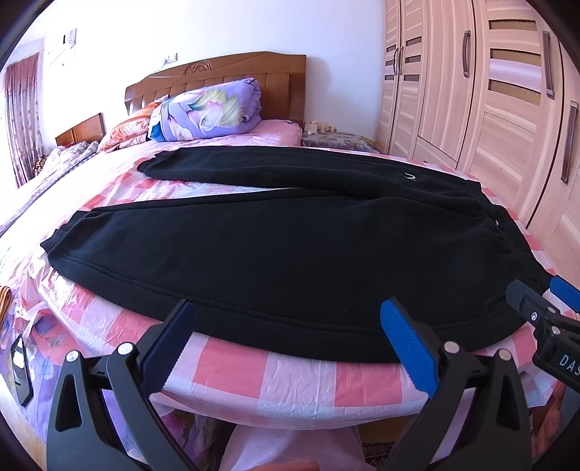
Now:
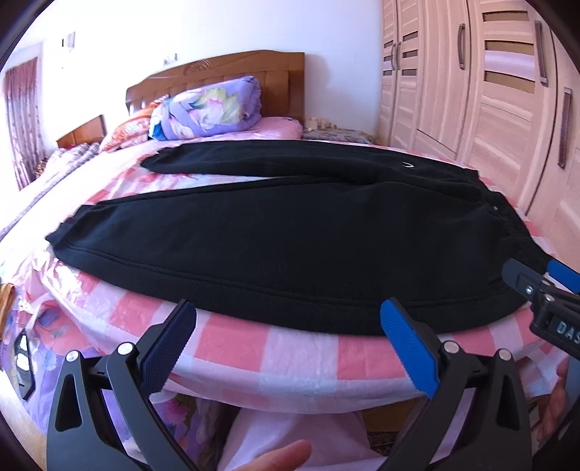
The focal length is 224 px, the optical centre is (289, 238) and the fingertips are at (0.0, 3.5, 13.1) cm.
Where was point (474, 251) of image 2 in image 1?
[473, 272]
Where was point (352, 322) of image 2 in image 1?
[351, 349]
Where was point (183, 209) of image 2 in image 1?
[178, 222]
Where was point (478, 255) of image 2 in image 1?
[477, 276]
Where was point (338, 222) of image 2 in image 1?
[337, 241]
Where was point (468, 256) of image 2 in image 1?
[467, 277]
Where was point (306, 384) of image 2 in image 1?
[304, 411]
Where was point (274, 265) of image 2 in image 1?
[272, 288]
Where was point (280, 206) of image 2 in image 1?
[279, 222]
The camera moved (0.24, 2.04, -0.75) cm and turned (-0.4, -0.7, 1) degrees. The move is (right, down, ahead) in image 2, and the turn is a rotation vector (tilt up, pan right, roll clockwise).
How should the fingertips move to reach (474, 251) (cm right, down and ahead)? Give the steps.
In image 1: (473, 272)
Lens distortion: too large to triangulate
Depth by eye ≈ 20.5 cm
Right of the camera ≈ 22.7 cm
Down from the camera ≈ 1.6 cm
From the fingertips = (right, down, depth) - fingertips = (22.7, 1.6, 20.5) - (0.0, 3.5, 13.1) = (22.7, -1.9, 7.4) cm
Would the fingertips close on that exact spot? no
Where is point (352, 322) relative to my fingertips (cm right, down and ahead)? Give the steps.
In image 1: (351, 349)
Lens distortion: too large to triangulate
Depth by eye ≈ 17.2 cm
Right of the camera ≈ 5.3 cm
Down from the camera ≈ 7.0 cm
From the fingertips = (right, down, depth) - fingertips = (5.3, 7.0, 17.2) - (0.0, 3.5, 13.1) = (5.3, 3.5, 4.1) cm
Would the fingertips close on that exact spot? no
